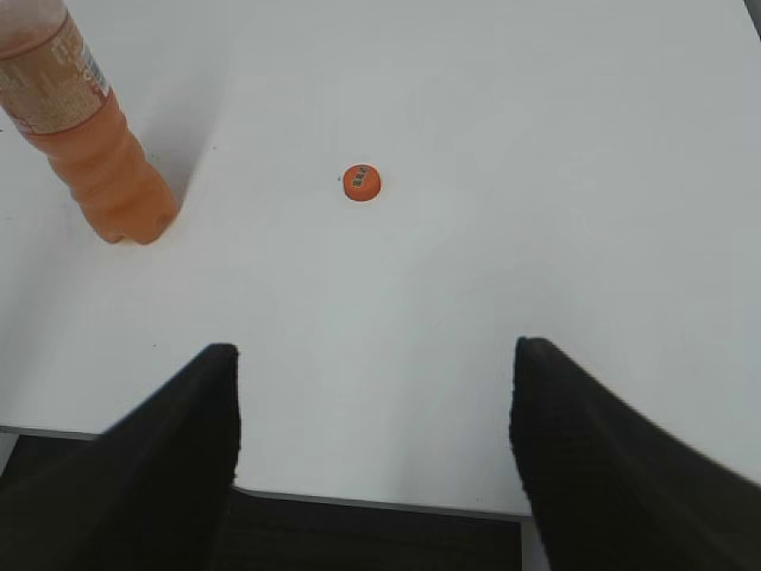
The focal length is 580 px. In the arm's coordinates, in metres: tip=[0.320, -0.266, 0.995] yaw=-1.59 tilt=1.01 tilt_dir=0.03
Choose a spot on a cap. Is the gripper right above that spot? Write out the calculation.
Cap: pixel (359, 181)
Where the gripper would land: (402, 549)
Error right in the picture ≈ -0.024 m
Error up in the picture ≈ 0.253 m
Picture right, in the arm's axes = (cos(yaw), sin(yaw)) = (cos(-1.59), sin(-1.59)) = (-0.019, -1.000)
Picture up, in the arm's axes = (-sin(yaw), cos(yaw)) = (1.000, -0.019)
Move = error right × picture right + error up × picture up = -0.024 × (-0.019, -1.000) + 0.253 × (1.000, -0.019) = (0.253, 0.019) m
Goal = tip + move = (0.320, -0.266) + (0.253, 0.019) = (0.573, -0.247) m
Distance to move = √(0.253² + 0.019²) = 0.254 m
Lined up (within 0.02 m)? 0.254 ≥ 0.02, so no
